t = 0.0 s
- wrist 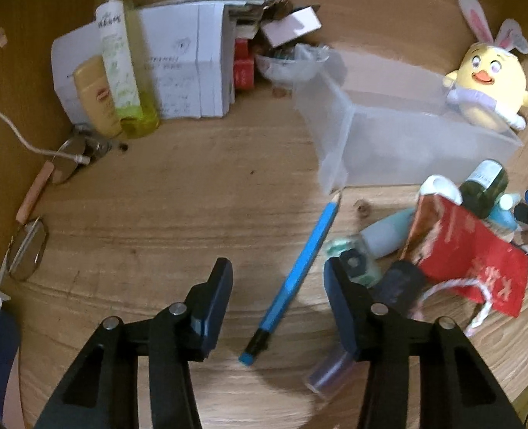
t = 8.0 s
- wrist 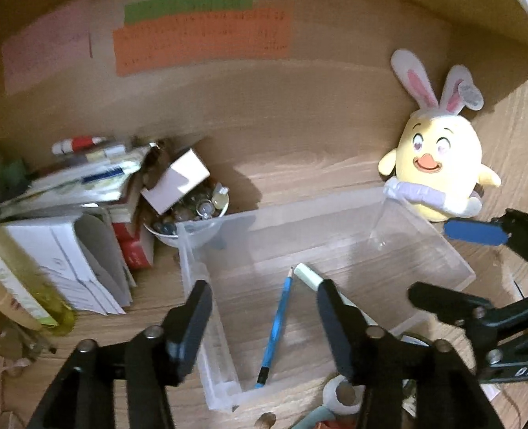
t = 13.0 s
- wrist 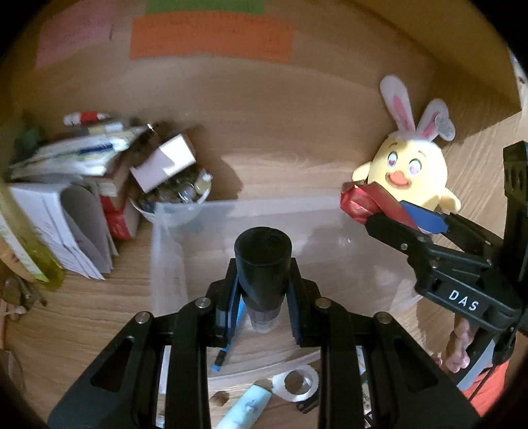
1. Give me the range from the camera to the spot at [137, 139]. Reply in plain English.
In camera coordinates, the spot at [137, 139] has a depth of 0.170 meters.
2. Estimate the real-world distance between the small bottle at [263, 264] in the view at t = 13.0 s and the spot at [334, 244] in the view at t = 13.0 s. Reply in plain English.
The straight-line distance between the small bottle at [263, 264] in the view at t = 13.0 s and the spot at [334, 244] in the view at t = 13.0 s is 0.233 meters.
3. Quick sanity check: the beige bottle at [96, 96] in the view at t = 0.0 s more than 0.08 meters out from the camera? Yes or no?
yes
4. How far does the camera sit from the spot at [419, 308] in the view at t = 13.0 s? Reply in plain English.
The spot at [419, 308] in the view at t = 13.0 s sits 0.214 meters from the camera.
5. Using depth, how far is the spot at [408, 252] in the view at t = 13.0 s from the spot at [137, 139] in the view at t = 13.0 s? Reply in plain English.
The distance separating the spot at [408, 252] in the view at t = 13.0 s and the spot at [137, 139] in the view at t = 13.0 s is roughly 0.256 meters.
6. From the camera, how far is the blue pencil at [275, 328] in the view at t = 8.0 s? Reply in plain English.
The camera is separated from the blue pencil at [275, 328] in the view at t = 8.0 s by 0.209 meters.
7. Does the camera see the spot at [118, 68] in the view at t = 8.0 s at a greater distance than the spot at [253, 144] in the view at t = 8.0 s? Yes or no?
no
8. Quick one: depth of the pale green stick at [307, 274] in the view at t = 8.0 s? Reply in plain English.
In camera coordinates, the pale green stick at [307, 274] in the view at t = 8.0 s has a depth of 0.250 meters.
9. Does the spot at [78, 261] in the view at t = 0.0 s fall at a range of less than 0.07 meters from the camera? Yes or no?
no
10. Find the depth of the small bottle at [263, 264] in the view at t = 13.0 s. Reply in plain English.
The small bottle at [263, 264] in the view at t = 13.0 s is at a depth of 0.082 meters.
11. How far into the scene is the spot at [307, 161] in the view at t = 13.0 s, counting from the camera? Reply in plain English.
Seen from the camera, the spot at [307, 161] in the view at t = 13.0 s lies at a depth of 0.340 meters.
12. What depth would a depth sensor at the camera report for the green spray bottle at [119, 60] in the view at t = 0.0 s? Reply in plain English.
The distance between the lens and the green spray bottle at [119, 60] in the view at t = 0.0 s is 0.161 meters.
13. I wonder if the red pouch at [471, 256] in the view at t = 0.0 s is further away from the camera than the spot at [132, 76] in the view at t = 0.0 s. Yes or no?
no
